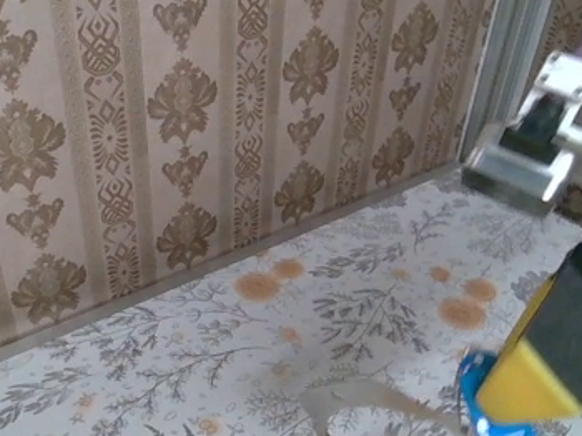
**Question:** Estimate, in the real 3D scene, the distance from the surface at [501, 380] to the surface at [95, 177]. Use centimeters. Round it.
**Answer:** Roughly 37 cm in a straight line.

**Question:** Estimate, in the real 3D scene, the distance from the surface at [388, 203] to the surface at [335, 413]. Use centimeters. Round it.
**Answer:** Roughly 31 cm in a straight line.

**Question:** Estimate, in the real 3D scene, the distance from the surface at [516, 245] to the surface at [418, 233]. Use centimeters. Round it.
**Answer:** Roughly 10 cm in a straight line.

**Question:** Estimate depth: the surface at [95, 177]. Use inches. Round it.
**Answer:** About 21 in.

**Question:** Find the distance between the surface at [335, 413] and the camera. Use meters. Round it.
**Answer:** Close to 0.48 m.

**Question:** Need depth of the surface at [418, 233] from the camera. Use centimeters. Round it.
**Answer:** 69 cm from the camera.

